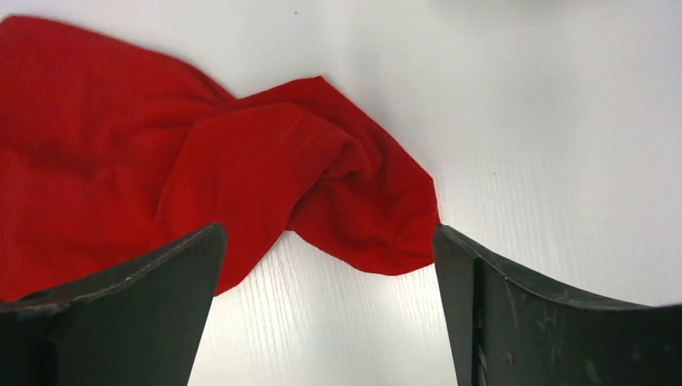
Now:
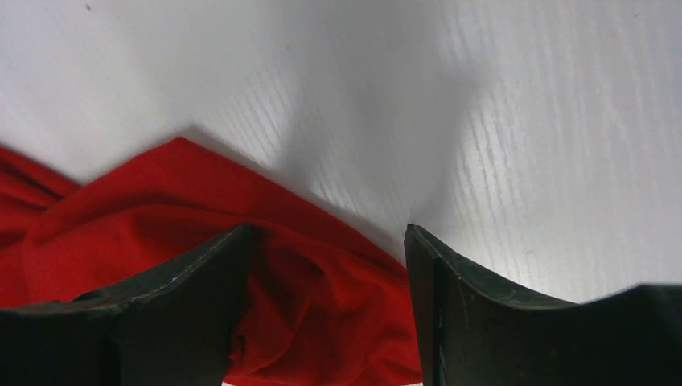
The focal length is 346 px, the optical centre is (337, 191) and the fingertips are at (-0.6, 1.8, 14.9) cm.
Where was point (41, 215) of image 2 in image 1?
[213, 106]
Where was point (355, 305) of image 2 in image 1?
[394, 193]
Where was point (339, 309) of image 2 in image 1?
[387, 192]
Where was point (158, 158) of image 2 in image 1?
[305, 83]
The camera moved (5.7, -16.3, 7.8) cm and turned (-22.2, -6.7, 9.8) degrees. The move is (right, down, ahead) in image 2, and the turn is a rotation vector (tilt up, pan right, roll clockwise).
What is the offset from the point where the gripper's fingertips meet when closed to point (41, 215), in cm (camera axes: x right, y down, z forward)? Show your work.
In image 1: (213, 106)
Lens distortion: small
Corrected for the turn = (213, 106) rotated by (22.2, 6.7, -9.8) degrees = (213, -28)
Parallax in y = -28 - 215 = -243 px
Pixels from centre = -28 - 191 = -219 px
Depth = (focal length × move down - pixels from centre × move ahead) / parallax = (346 × (-16.3) - (-219) × 7.8) / (-243) = (-5639.8 - (-1708.2)) / (-243) = -3931.6 / (-243) = 16.2 cm
Right of the camera ≈ -14.1 cm
Down from the camera ≈ 1.1 cm
Offset = (right, down, depth) - fingertips = (-14.1, 1.1, 16.2) - (-0.6, 1.8, 14.9) = (-13.5, -0.7, 1.3) cm
Is that point where the fingertips would close? no
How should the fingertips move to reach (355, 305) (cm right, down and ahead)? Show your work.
In image 1: (394, 193)
Lens distortion: small
Corrected for the turn = (394, 193) rotated by (22.2, 6.7, -9.8) degrees = (431, 36)
Parallax in y = 36 - 305 = -269 px
Pixels from centre = 36 - 191 = -155 px
Depth = (focal length × move down - pixels from centre × move ahead) / parallax = (346 × (-16.3) - (-155) × 7.8) / (-269) = (-5639.8 - (-1209)) / (-269) = -4430.8 / (-269) = 16.5 cm
Right of the camera = (x - centre x) × depth / focal length = (355 - 337) × 16.5 / 346 = 0.9 cm
Down from the camera = (y - centre y) × depth / focal length = (305 - 191) × 16.5 / 346 = 5.4 cm
Offset = (right, down, depth) - fingertips = (0.9, 5.4, 16.5) - (-0.6, 1.8, 14.9) = (1.5, 3.6, 1.6) cm
Is that point where the fingertips would close? no
